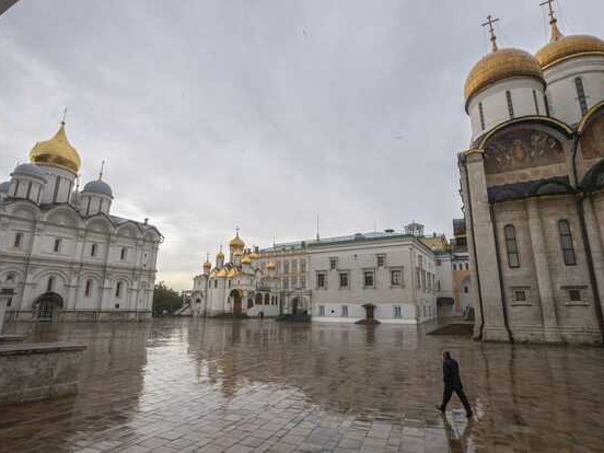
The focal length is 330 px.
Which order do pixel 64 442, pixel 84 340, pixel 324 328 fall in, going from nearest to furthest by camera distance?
1. pixel 64 442
2. pixel 84 340
3. pixel 324 328

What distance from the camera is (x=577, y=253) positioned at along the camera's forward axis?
1432 centimetres

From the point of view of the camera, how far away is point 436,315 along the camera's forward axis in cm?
3744

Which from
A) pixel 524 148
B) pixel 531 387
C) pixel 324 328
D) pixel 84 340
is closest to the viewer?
pixel 531 387

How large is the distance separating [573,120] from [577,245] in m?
11.2

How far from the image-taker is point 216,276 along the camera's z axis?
4304 centimetres

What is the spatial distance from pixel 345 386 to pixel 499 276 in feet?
39.0

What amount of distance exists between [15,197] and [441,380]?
1326 inches

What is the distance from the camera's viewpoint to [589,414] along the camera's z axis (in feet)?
16.7

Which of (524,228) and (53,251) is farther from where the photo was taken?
(53,251)

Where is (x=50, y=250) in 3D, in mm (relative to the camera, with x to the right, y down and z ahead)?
(-21697, 2048, 28305)

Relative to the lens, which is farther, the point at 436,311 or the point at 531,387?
the point at 436,311

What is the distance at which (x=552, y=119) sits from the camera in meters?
15.7

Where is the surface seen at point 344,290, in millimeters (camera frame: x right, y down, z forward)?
(4138, 6334, 32635)

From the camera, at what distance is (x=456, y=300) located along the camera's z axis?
4079 centimetres

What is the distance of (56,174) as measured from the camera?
32345 millimetres

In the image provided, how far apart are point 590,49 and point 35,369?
2976cm

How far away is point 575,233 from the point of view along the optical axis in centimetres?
1450

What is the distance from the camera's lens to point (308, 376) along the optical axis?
7660 millimetres

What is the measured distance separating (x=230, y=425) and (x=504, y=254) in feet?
49.7

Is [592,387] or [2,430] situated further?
[592,387]

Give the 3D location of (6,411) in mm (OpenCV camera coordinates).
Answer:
(-4219, 2645, 4662)

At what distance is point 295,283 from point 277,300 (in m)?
5.75
